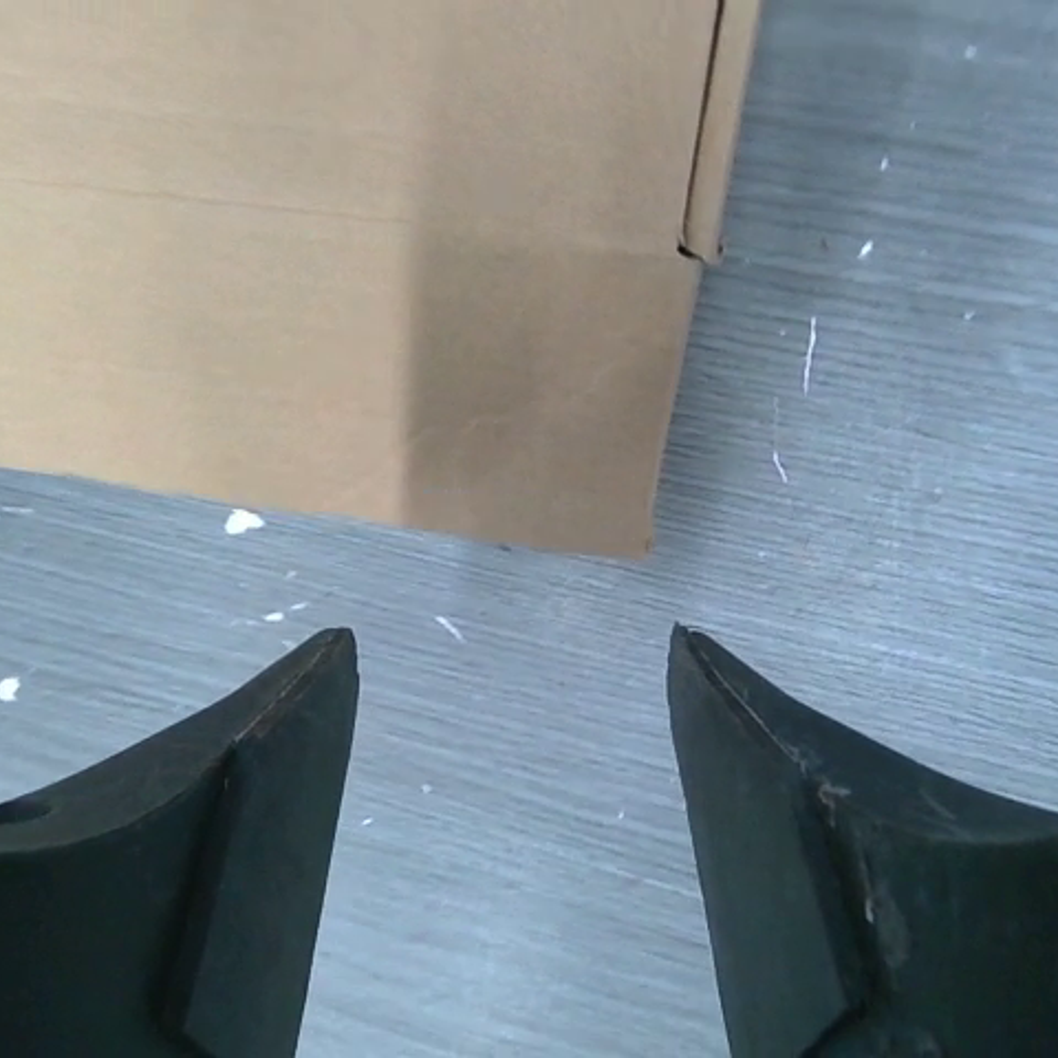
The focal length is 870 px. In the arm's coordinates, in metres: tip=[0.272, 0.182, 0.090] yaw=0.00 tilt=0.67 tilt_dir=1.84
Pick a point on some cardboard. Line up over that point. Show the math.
Cardboard: pixel (355, 258)
Spot straight below the gripper: (570, 540)
Gap right in the image ≈ -0.025 m
Gap up in the image ≈ 0.064 m
Image right, in the arm's axes = (cos(yaw), sin(yaw)) = (cos(0.00), sin(0.00)) = (1.000, 0.000)
Image up, in the arm's axes = (-sin(yaw), cos(yaw)) = (0.000, 1.000)
Move = gap right · image right + gap up · image up = -0.025 · (1.000, 0.000) + 0.064 · (0.000, 1.000) = (-0.025, 0.064) m
Goal = tip + move = (0.272, 0.182) + (-0.025, 0.064) = (0.247, 0.246) m
Length of the move = √((-0.025)² + 0.064²) = 0.069 m
Already lined up (within 0.02 m)? 0.069 ≥ 0.02, so no
